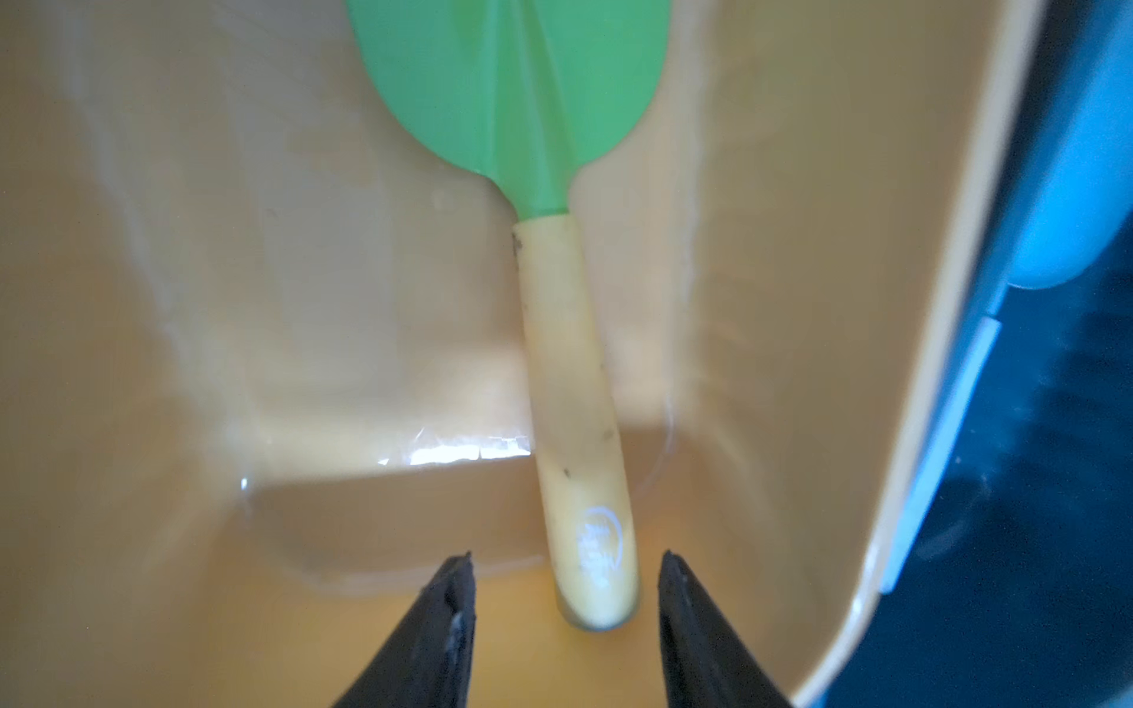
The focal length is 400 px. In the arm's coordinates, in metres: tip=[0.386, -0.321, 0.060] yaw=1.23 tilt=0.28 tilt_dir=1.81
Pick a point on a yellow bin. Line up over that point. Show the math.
Yellow bin: pixel (265, 423)
Going straight down, the gripper lands at: (559, 554)
Error right in the picture ≈ -0.075 m
Error up in the picture ≈ 0.025 m
Picture right, in the arm's axes = (cos(yaw), sin(yaw)) = (cos(1.23), sin(1.23)) = (0.334, 0.942)
Picture up, in the arm's axes = (-sin(yaw), cos(yaw)) = (-0.942, 0.334)
Move = error right · picture right + error up · picture up = -0.075 · (0.334, 0.942) + 0.025 · (-0.942, 0.334) = (-0.049, -0.062) m
New position = tip + move = (0.386, -0.321) + (-0.049, -0.062) = (0.337, -0.383) m
Length of the move = √((-0.049)² + (-0.062)²) = 0.079 m
Already lined up (within 0.02 m)? 0.079 ≥ 0.02, so no
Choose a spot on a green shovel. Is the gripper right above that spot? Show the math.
Green shovel: pixel (521, 84)
Going straight down, the gripper lands at: (559, 554)
Error right in the picture ≈ -0.003 m
Error up in the picture ≈ 0.103 m
Picture right, in the arm's axes = (cos(yaw), sin(yaw)) = (cos(1.23), sin(1.23)) = (0.334, 0.942)
Picture up, in the arm's axes = (-sin(yaw), cos(yaw)) = (-0.942, 0.334)
Move = error right · picture right + error up · picture up = -0.003 · (0.334, 0.942) + 0.103 · (-0.942, 0.334) = (-0.098, 0.032) m
New position = tip + move = (0.386, -0.321) + (-0.098, 0.032) = (0.288, -0.289) m
Length of the move = √((-0.098)² + 0.032²) = 0.103 m
Lined up (within 0.02 m)? 0.103 ≥ 0.02, so no
